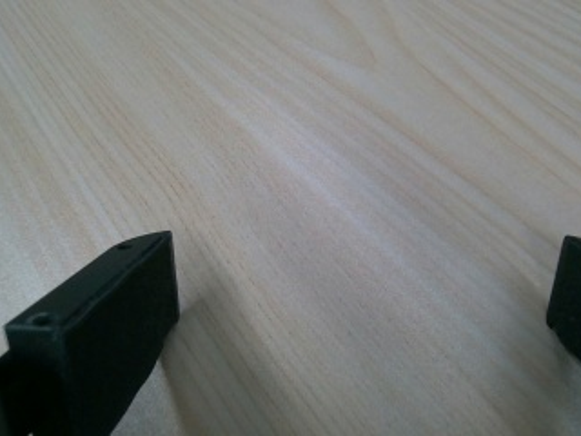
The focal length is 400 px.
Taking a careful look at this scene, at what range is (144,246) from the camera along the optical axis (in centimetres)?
7.9

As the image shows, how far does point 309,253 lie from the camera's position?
4.17 inches

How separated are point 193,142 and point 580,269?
107 mm

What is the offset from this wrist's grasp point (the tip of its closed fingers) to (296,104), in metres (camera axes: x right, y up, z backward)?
(-0.016, 0.044, -0.019)

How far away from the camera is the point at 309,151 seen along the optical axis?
0.121 metres

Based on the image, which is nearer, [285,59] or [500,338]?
[500,338]

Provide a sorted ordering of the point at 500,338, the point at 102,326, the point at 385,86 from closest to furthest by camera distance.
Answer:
1. the point at 102,326
2. the point at 500,338
3. the point at 385,86

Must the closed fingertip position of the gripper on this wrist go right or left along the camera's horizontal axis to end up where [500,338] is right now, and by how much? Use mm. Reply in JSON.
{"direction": "right", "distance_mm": 33}

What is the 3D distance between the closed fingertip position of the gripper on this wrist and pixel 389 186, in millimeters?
19

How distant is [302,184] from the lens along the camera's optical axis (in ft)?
0.381

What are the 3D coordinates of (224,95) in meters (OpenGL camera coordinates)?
(-0.022, 0.041, -0.134)

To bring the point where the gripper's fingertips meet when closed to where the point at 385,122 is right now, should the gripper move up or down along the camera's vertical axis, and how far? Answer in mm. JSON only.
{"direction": "up", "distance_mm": 37}

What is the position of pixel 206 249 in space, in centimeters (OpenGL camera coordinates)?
(-2.2, -0.9, -10.9)

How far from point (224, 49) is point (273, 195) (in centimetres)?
6.4

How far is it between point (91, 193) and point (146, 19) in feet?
0.255

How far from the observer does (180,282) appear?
105 millimetres

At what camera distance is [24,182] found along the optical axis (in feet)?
0.408

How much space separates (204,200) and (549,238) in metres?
0.097

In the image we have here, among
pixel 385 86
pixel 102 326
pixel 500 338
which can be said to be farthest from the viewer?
pixel 385 86

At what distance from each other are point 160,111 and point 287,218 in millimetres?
59

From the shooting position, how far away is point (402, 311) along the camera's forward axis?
9.7 cm

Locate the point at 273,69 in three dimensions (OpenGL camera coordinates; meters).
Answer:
(-0.006, 0.052, -0.138)

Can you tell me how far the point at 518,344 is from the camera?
0.297 feet

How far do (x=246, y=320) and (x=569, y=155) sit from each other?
0.107m

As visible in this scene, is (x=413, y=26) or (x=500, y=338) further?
(x=413, y=26)

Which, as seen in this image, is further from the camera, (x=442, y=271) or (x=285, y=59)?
(x=285, y=59)

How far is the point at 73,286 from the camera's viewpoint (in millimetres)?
66
